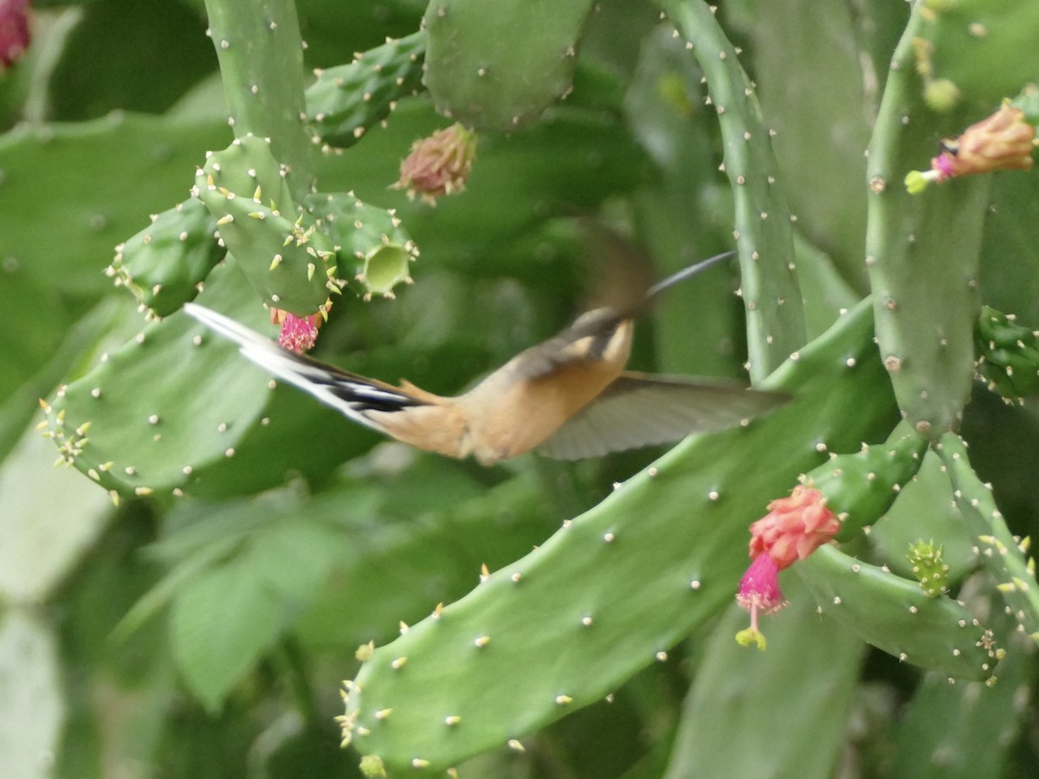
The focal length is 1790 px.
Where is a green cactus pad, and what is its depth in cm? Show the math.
Position in the image: (921, 255)
Edges: (915, 9), (937, 436)
Apparent span = sqrt((937 - 915)**2 + (436 - 9)**2) = 428 px
Physical span ~ 8.8 cm
Depth = focal length * physical span / apparent span = 1790 * 8.8 / 428 = 36.8 cm
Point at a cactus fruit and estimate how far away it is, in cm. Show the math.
Position in the image: (268, 228)
Edges: (220, 151), (318, 310)
Apparent span = sqrt((318 - 220)**2 + (310 - 151)**2) = 187 px
Physical span ~ 3.8 cm
Depth = focal length * physical span / apparent span = 1790 * 3.8 / 187 = 36.4 cm
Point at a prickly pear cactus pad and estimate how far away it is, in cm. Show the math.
Position in the image: (584, 576)
Edges: (364, 754), (879, 372)
Apparent span = sqrt((879 - 364)**2 + (754 - 372)**2) = 641 px
Physical span ~ 13.7 cm
Depth = focal length * physical span / apparent span = 1790 * 13.7 / 641 = 38.3 cm
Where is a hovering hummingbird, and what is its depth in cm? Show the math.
Position in the image: (525, 393)
Edges: (183, 310), (783, 401)
Apparent span = sqrt((783 - 183)**2 + (401 - 310)**2) = 607 px
Physical span ~ 12.8 cm
Depth = focal length * physical span / apparent span = 1790 * 12.8 / 607 = 37.7 cm
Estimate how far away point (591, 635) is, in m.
0.385
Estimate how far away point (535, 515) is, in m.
0.545
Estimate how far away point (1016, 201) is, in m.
0.434
